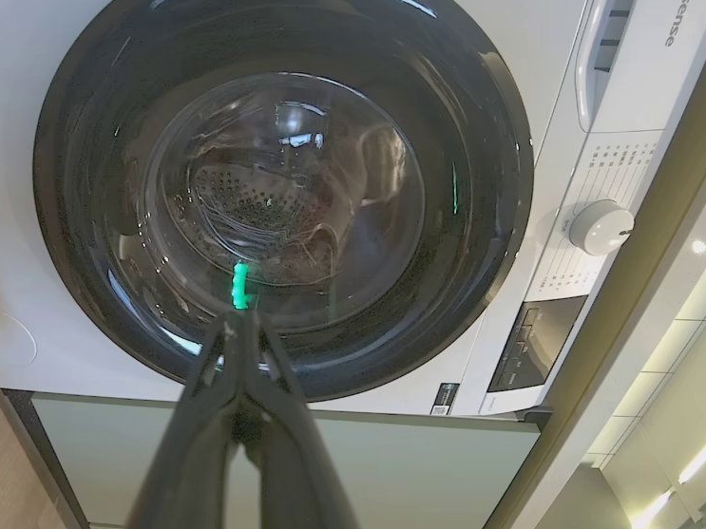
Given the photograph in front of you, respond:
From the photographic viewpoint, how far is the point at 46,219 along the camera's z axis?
415 millimetres

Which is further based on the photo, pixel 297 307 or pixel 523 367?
pixel 523 367

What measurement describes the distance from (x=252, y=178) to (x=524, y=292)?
0.313 meters

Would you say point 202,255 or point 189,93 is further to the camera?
point 202,255

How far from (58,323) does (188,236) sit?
0.737ft

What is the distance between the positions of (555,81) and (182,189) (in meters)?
0.348

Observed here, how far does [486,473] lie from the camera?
2.503ft

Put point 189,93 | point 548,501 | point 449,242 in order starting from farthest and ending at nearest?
point 548,501 → point 449,242 → point 189,93

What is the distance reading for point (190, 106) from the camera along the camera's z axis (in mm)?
412

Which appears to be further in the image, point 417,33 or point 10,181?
point 10,181

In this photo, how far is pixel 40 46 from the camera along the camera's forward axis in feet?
1.182

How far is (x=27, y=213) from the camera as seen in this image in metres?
0.446

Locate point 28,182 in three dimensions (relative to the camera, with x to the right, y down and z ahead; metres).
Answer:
(-0.334, -0.086, 0.428)

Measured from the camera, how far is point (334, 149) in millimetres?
454

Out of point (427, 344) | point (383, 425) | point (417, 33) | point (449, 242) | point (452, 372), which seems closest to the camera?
point (417, 33)

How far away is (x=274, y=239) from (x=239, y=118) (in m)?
0.138

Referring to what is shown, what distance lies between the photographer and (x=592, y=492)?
1564mm

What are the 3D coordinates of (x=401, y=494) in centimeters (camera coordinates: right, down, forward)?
(7.8, 38.1, 79.9)

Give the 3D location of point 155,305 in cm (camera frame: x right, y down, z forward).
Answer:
(-22.2, 4.7, 49.6)

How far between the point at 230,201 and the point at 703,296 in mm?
1203

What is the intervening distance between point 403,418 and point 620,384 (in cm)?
26.3

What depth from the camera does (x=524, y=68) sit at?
0.408 meters

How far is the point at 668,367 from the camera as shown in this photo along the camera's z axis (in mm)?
1344
